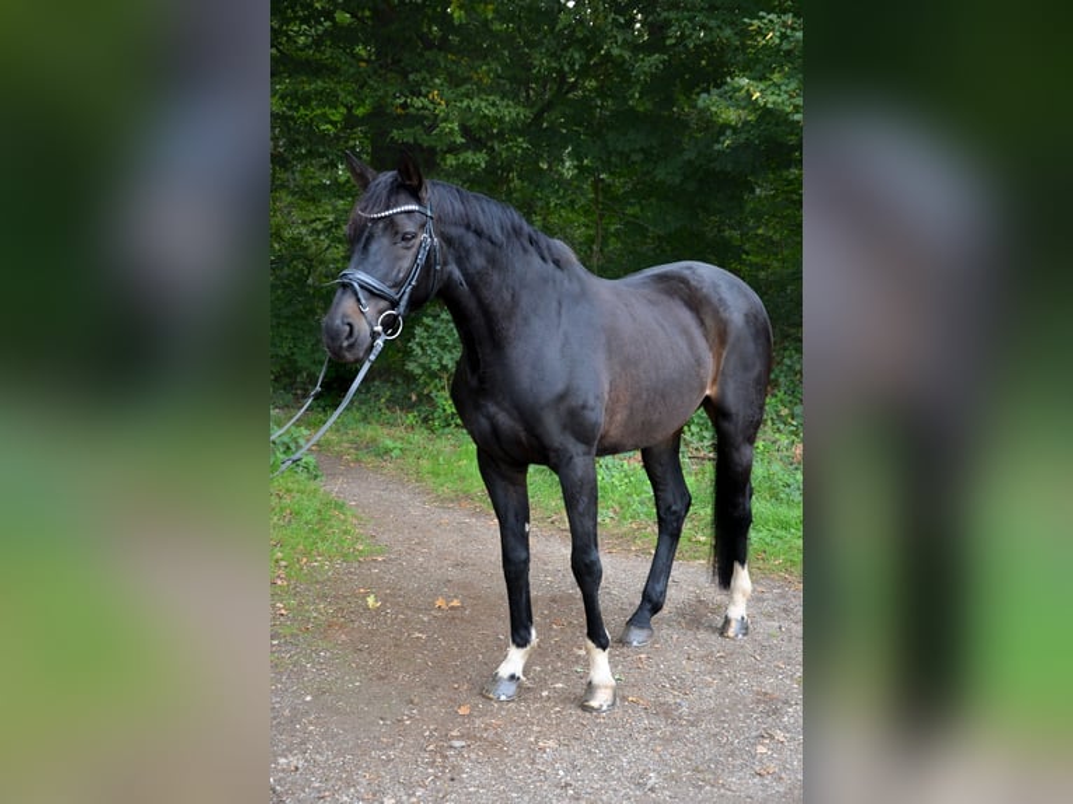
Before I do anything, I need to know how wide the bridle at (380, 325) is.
Just about 0.27 metres.
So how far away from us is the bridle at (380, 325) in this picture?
The bridle at (380, 325) sits about 3.72 metres away.
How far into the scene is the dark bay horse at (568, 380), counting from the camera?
I'd estimate 4.18 metres.
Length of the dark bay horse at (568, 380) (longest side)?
It's 2.29 metres long.
